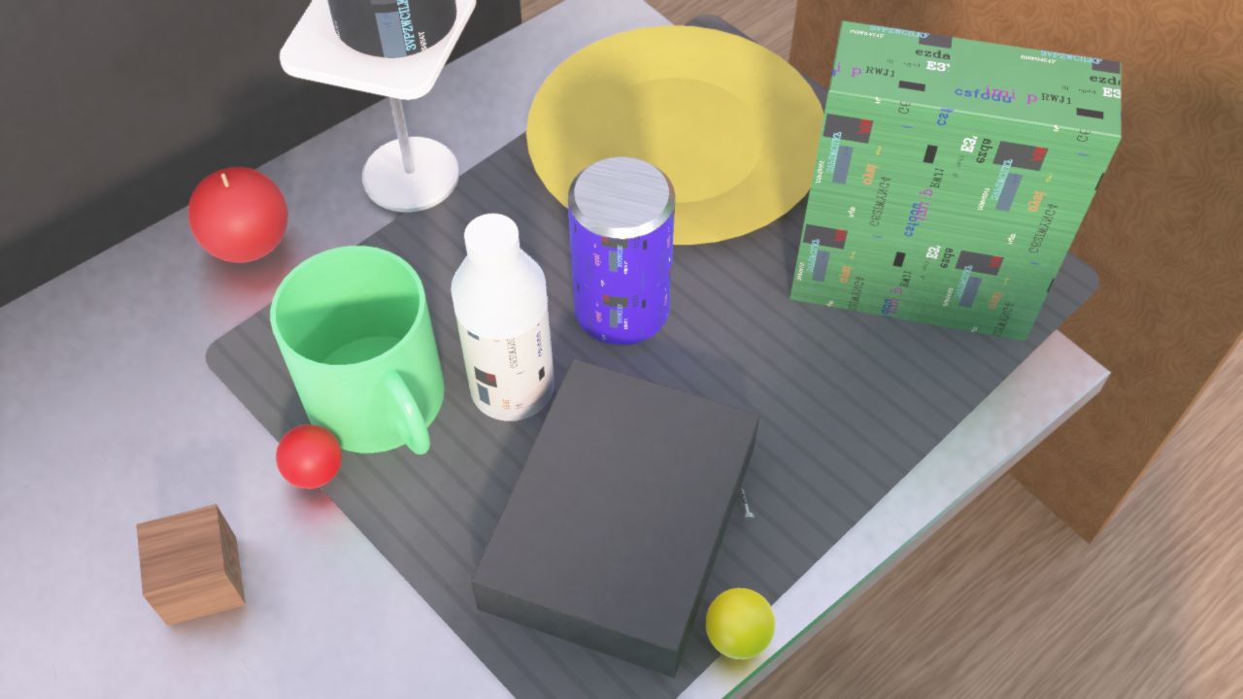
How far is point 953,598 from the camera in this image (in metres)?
1.383

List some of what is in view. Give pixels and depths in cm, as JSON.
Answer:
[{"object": "mug", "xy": [354, 327], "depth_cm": 82.8}, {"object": "box", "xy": [618, 516], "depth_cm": 72.1}]

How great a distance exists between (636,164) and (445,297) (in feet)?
0.592

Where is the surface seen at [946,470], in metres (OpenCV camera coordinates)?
(0.207, 0.077, 0.789)

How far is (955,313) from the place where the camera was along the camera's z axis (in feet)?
2.734

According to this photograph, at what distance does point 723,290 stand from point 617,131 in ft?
0.548

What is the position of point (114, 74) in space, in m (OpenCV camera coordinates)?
(-0.406, -0.221, 0.992)

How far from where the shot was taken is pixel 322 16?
2.648 feet

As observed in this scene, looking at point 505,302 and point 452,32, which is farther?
point 452,32

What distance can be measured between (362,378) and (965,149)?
373 mm

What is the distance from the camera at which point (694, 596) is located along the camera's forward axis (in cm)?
69.3

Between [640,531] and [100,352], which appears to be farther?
[100,352]

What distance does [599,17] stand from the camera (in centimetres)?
102.9

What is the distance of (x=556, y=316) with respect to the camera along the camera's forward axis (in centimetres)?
85.5

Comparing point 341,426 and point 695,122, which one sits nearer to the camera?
point 341,426

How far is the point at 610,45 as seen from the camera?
0.987 meters

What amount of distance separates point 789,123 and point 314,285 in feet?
1.263

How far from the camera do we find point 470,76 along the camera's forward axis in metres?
0.991
